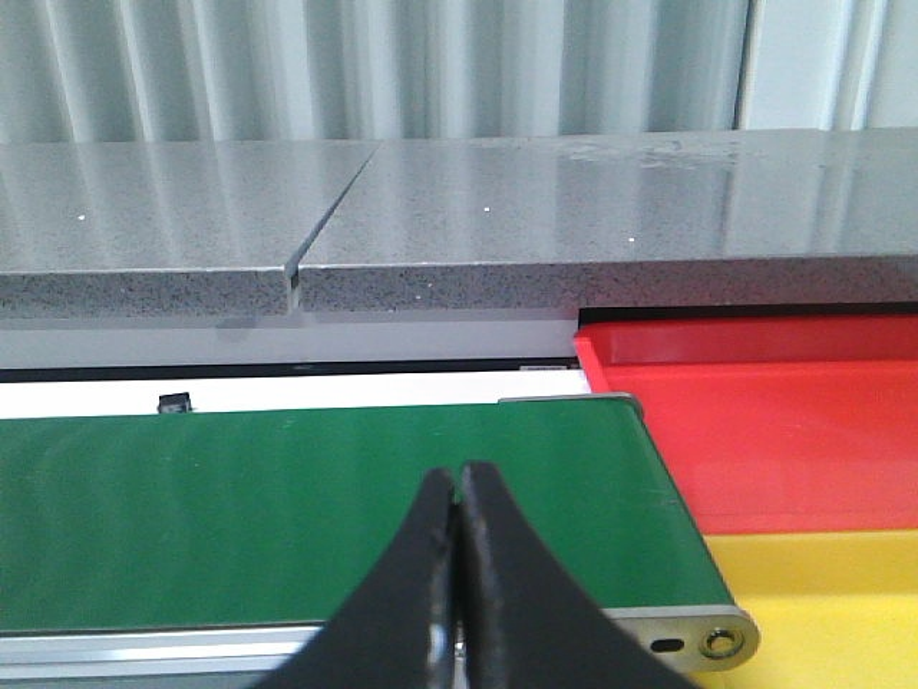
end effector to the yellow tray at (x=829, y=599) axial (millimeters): 176
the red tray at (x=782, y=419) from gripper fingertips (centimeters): 43.6
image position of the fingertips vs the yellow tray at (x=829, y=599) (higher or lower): higher
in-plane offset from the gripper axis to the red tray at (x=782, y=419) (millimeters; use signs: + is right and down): 220, 160
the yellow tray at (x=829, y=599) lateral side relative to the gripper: right
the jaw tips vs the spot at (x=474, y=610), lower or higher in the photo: higher
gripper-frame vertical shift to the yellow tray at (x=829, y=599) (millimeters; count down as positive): 169
